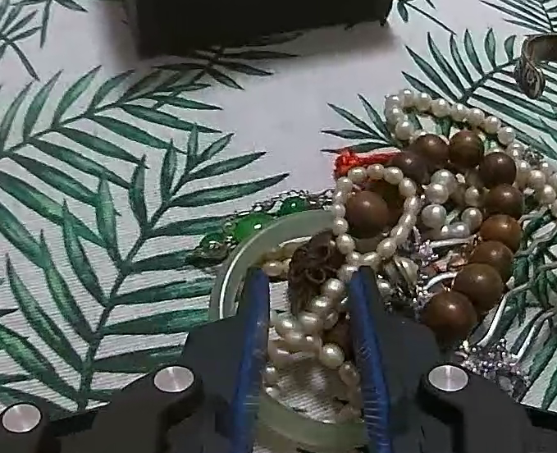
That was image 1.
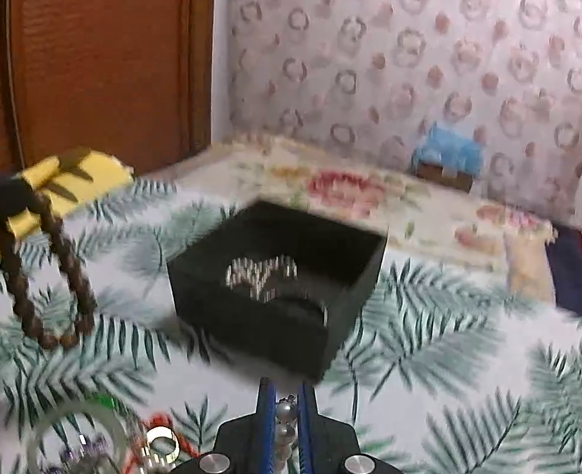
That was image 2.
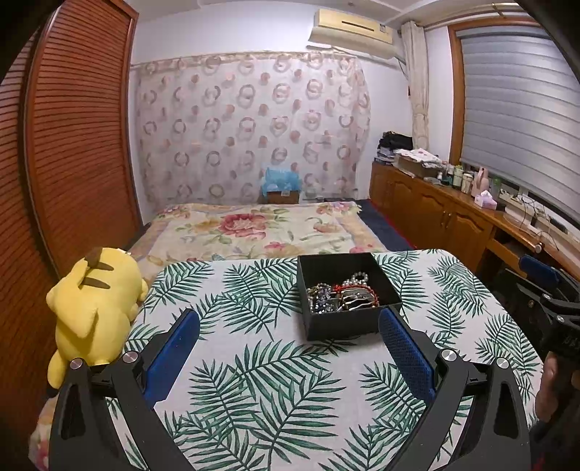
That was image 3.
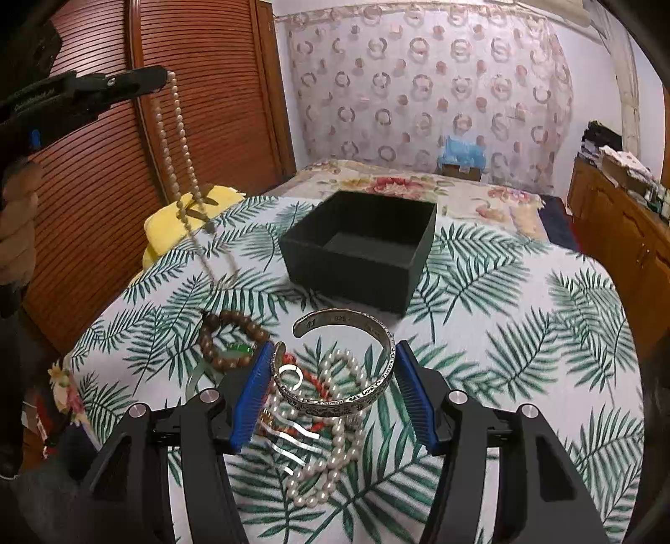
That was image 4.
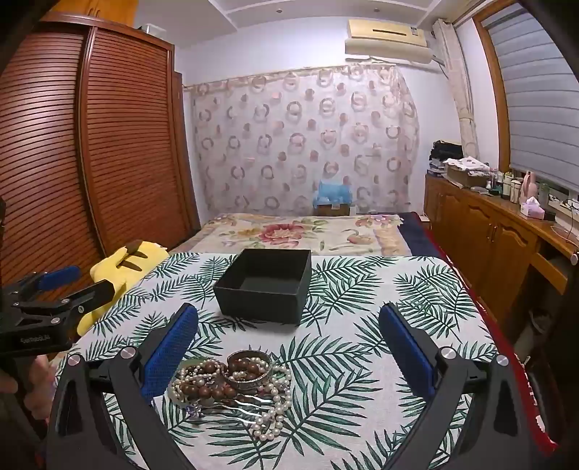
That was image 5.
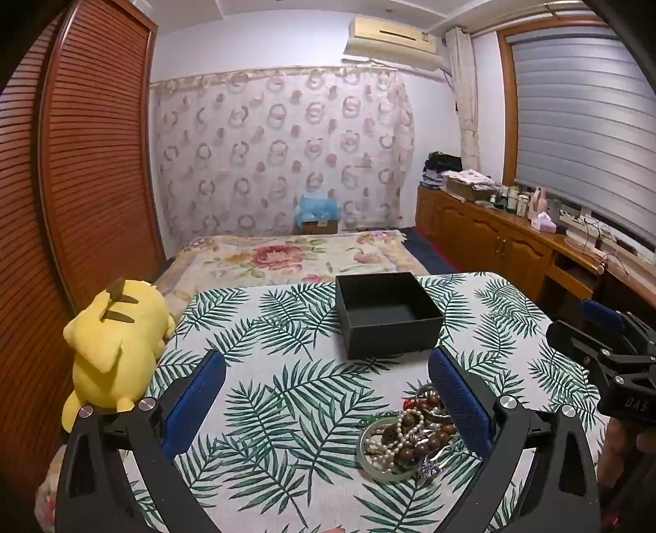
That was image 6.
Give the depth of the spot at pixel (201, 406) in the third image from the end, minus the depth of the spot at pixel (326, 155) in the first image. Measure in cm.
-11.5 cm
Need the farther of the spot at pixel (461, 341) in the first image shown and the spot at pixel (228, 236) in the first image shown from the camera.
the spot at pixel (228, 236) in the first image shown
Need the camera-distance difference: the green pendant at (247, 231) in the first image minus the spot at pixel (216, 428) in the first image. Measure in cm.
8.2 cm
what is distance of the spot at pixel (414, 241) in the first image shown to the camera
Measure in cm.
14.0 cm
